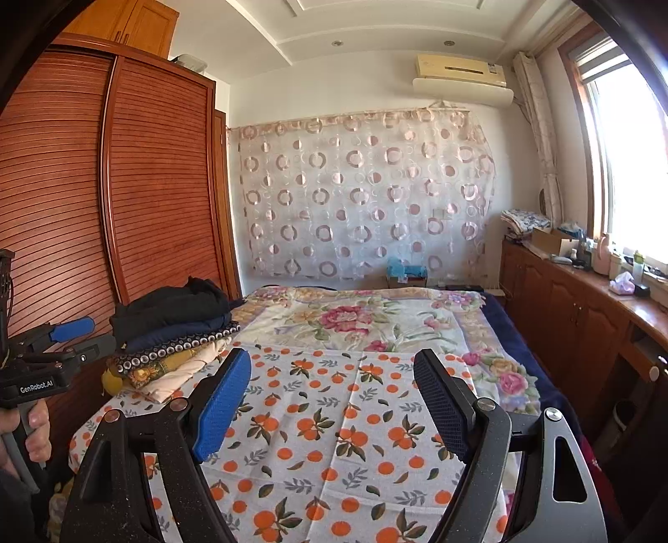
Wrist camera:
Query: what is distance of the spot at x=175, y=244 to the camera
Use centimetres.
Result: Close to 99.1 cm.
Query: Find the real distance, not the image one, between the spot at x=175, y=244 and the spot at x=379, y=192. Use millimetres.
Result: The distance is about 1641 mm.
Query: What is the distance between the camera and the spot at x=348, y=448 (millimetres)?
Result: Roughly 237 mm from the viewpoint.
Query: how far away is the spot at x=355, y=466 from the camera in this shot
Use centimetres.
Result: Close to 21.1 cm.
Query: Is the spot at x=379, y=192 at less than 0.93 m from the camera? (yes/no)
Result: No.
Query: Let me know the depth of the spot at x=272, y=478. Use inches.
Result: It's about 7.7 in away.
